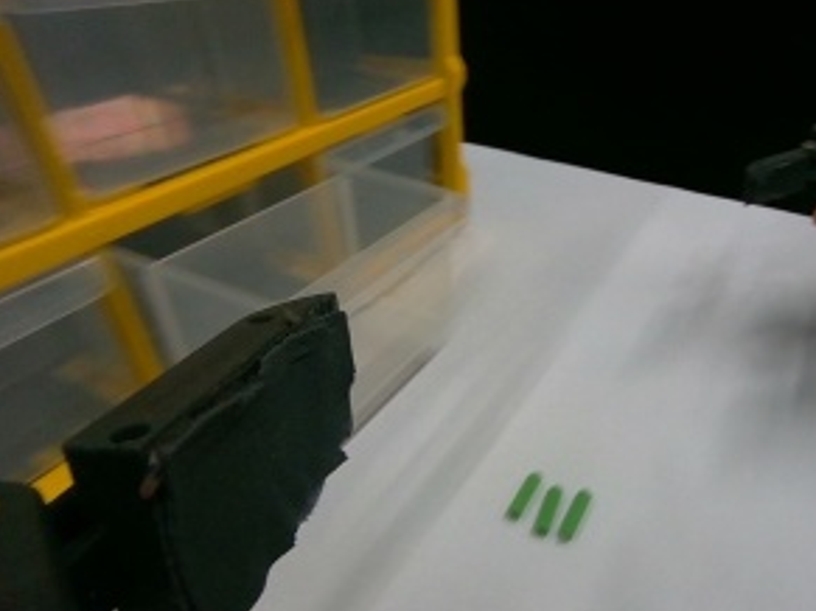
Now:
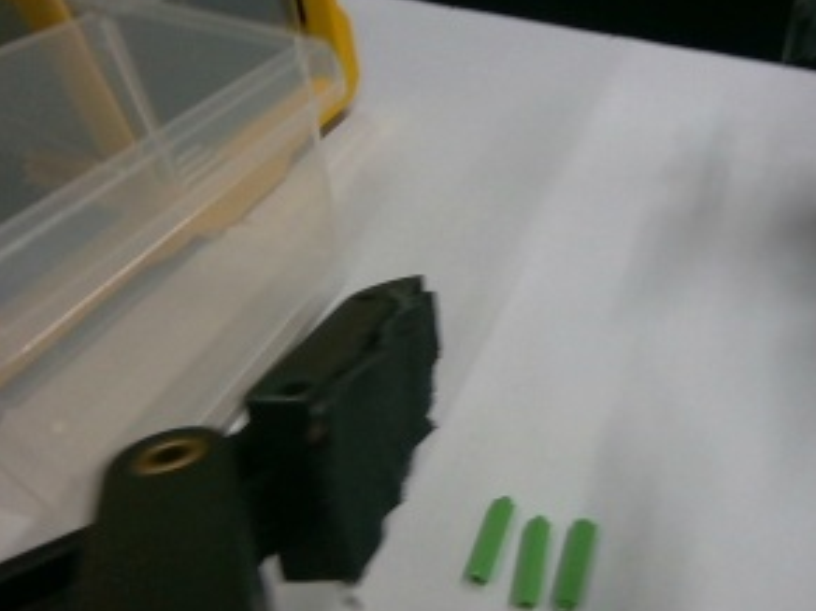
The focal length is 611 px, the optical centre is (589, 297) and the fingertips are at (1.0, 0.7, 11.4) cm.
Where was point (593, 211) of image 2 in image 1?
[620, 305]
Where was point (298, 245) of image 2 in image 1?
[425, 310]
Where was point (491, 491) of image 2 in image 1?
[529, 467]
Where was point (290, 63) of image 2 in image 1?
[442, 208]
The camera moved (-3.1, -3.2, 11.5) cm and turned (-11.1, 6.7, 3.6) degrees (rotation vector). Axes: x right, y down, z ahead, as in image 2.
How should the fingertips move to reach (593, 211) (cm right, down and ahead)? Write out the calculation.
In image 1: (620, 305)
Lens distortion: small
With the camera's turn undone = (620, 305) rotated by (11.1, -6.7, -3.6) degrees = (545, 186)
Parallax in x = 545 - 593 = -48 px
Pixels from centre = 545 - 589 = -44 px
Depth = (focal length · move right - pixels from centre · move ahead) / parallax = (611 · (-3.1) - (-44) · 11.5) / (-48) = (-1894.1 - (-506)) / (-48) = -1388.1 / (-48) = 28.9 cm
Right of the camera = (x - centre x) · depth / focal length = (593 - 589) · 28.9 / 611 = 0.2 cm
Down from the camera = (y - centre y) · depth / focal length = (211 - 297) · 28.9 / 611 = -4.1 cm
Offset = (right, down, depth) - fingertips = (0.2, -4.1, 28.9) - (1.0, 0.7, 11.4) = (-0.8, -4.8, 17.5) cm
If I closed now, would that point be between the fingertips? no
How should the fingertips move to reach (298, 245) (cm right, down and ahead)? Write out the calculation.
In image 1: (425, 310)
Lens distortion: small
With the camera's turn undone = (425, 310) rotated by (11.1, -6.7, -3.6) degrees = (340, 202)
Parallax in y = 202 - 245 = -43 px
Pixels from centre = 202 - 297 = -95 px
Depth = (focal length · move down - pixels from centre · move ahead) / parallax = (611 · (-3.2) - (-95) · 11.5) / (-43) = (-1955.2 - (-1092.5)) / (-43) = -862.7 / (-43) = 20.1 cm
Right of the camera = (x - centre x) · depth / focal length = (298 - 589) · 20.1 / 611 = -9.6 cm
Down from the camera = (y - centre y) · depth / focal length = (245 - 297) · 20.1 / 611 = -1.7 cm
Offset = (right, down, depth) - fingertips = (-9.6, -1.7, 20.1) - (1.0, 0.7, 11.4) = (-10.6, -2.4, 8.7) cm
If I closed now, would that point be between the fingertips? no
